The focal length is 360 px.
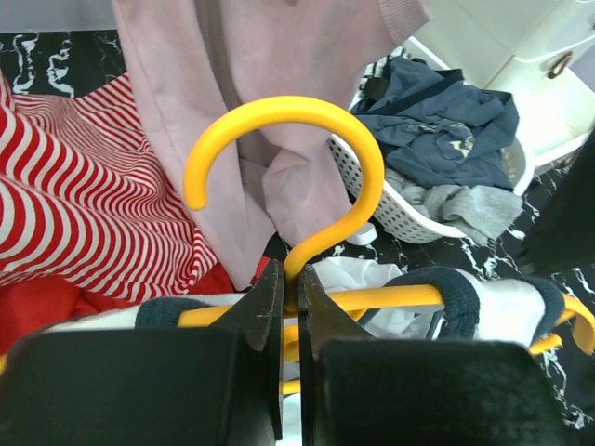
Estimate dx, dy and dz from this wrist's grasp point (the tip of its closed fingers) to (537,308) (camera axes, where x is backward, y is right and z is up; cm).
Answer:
(-2.0, 11.5, -2.0)

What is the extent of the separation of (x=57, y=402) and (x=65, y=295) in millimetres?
326

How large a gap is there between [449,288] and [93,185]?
22.0 cm

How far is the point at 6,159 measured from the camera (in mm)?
175

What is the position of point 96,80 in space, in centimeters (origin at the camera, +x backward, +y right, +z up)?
(-47.6, -26.9, 19.4)

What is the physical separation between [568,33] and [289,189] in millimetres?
401

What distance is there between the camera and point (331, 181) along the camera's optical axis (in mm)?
432

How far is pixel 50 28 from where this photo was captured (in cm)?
49.2

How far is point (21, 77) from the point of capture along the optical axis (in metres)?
0.452

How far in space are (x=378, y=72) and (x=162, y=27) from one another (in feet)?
1.095

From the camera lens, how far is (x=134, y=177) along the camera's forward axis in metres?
0.307

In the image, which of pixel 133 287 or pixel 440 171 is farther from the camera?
pixel 440 171

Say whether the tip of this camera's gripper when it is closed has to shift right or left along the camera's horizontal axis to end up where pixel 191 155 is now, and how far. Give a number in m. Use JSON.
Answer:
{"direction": "left", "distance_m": 0.027}

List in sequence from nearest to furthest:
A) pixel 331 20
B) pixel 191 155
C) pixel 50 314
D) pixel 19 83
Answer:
pixel 191 155 → pixel 331 20 → pixel 50 314 → pixel 19 83

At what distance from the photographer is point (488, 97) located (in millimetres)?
477

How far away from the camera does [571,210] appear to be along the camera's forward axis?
0.476ft

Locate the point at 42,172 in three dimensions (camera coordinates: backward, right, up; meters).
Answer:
(-0.195, -0.140, 0.029)

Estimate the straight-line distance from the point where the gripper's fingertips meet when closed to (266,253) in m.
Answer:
0.272

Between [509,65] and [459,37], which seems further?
[459,37]

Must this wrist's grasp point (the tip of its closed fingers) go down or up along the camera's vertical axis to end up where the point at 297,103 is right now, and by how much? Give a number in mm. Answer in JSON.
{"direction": "up", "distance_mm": 50}

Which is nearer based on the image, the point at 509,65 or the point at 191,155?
the point at 191,155

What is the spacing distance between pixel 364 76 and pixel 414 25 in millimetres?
310

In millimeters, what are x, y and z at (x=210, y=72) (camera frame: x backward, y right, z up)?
(-299, -73, 128)

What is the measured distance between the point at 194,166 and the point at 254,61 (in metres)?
0.237

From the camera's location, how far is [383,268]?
0.414 meters

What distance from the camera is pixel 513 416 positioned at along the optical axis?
3.0 cm

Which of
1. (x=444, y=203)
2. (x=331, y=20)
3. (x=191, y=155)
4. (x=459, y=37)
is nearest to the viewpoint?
(x=191, y=155)
